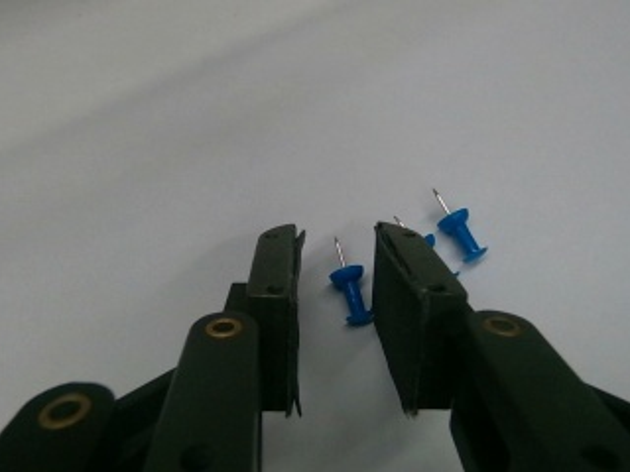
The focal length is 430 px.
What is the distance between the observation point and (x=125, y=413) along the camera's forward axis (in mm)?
60

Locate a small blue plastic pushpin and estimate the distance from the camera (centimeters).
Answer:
(353, 290), 11.1 centimeters

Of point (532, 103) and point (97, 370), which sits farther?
point (532, 103)

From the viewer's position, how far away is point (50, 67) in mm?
147

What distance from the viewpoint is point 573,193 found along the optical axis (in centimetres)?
12.8

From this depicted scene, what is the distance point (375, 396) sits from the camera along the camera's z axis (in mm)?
102

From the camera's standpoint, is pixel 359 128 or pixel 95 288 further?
pixel 359 128

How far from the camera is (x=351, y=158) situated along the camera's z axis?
132mm

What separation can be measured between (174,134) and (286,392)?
0.305 feet

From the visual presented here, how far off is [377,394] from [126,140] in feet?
0.347

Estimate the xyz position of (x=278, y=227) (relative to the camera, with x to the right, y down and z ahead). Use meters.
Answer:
(-0.010, -0.002, 0.112)

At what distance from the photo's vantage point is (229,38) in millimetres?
155

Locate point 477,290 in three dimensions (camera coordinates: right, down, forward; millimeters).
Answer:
(42, 14, 114)

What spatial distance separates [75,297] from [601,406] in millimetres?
113

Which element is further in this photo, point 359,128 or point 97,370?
point 359,128

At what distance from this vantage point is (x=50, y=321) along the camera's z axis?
0.107 meters

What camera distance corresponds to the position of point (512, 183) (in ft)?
0.424
